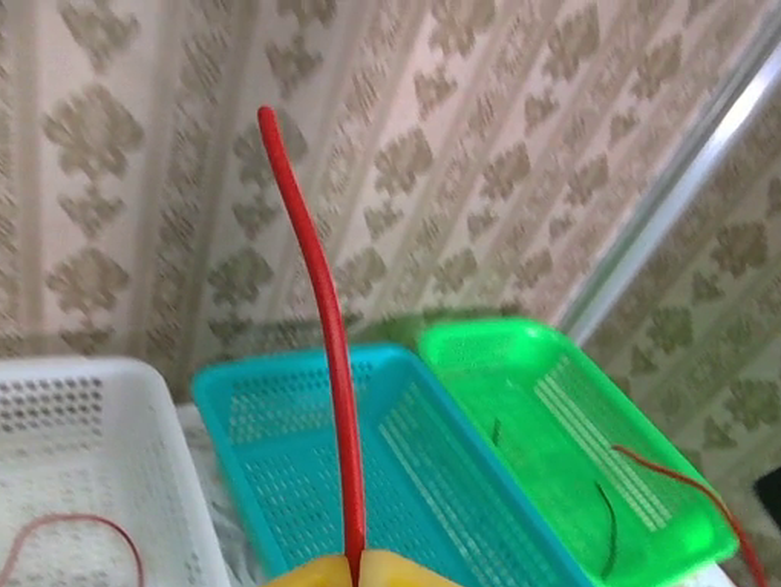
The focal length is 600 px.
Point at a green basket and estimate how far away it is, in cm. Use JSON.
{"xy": [639, 529], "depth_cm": 72.4}
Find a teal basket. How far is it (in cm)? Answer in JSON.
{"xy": [449, 509], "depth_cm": 62.7}
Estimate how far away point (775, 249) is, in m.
0.703
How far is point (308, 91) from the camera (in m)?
0.482
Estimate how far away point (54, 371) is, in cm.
50.5
